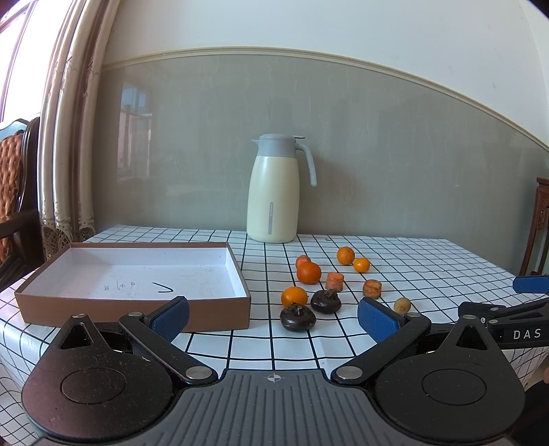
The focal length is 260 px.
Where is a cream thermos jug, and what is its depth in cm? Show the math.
Position in the image: (275, 192)
Opposite edges: (278, 243), (286, 135)
Size in pixels = √((286 − 278)² + (243 − 135)²) = 108 px
Actual size ≈ 27.4 cm
Depth = focal length × actual size ÷ size in pixels = 260 × 27.4 ÷ 108 = 66.0 cm
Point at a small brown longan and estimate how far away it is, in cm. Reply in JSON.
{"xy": [402, 304], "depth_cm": 34.1}
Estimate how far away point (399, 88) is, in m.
0.681
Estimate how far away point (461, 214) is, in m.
0.808
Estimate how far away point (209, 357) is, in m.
0.251
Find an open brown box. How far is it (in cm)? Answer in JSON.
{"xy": [134, 274], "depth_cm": 41.1}
